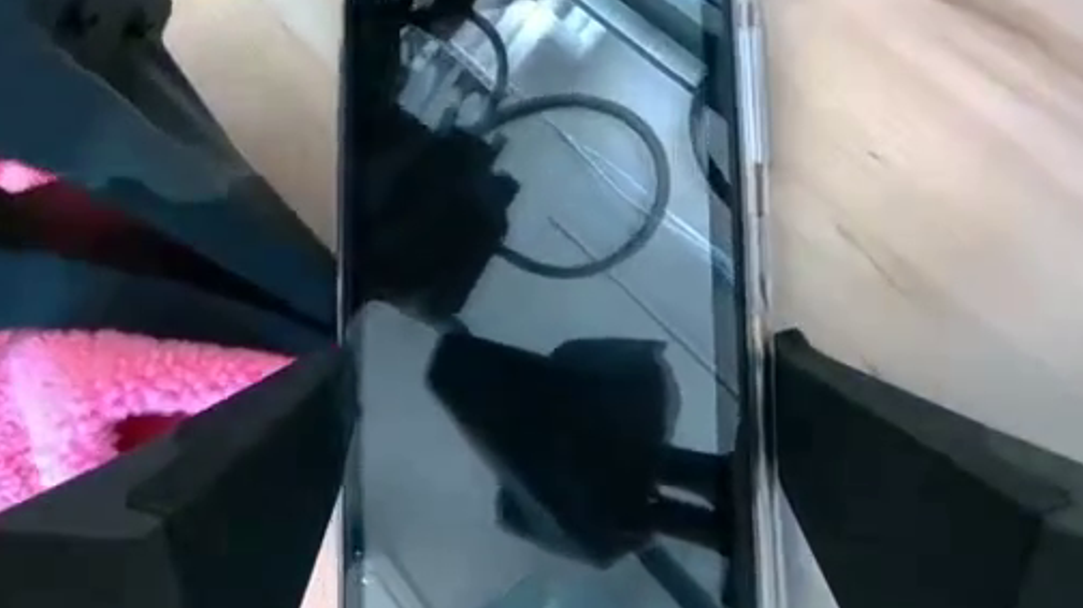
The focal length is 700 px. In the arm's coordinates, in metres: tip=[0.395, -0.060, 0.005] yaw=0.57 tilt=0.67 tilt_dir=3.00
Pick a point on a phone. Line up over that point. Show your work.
Phone: at (557, 480)
Where the gripper would land: (571, 373)
Error right in the image ≈ -0.002 m
Error up in the image ≈ -0.016 m
Image right, in the arm's axes = (cos(yaw), sin(yaw)) = (cos(0.57), sin(0.57)) = (0.842, 0.540)
Image up, in the arm's axes = (-sin(yaw), cos(yaw)) = (-0.540, 0.842)
Move = error right × image right + error up × image up = -0.002 × (0.842, 0.540) + (-0.016) × (-0.540, 0.842) = (0.007, -0.015) m
Goal = tip + move = (0.395, -0.060) + (0.007, -0.015) = (0.402, -0.075) m
Length of the move = √(0.007² + (-0.015)²) = 0.017 m
Lined up already (within 0.02 m)? 0.017 < 0.02, so yes
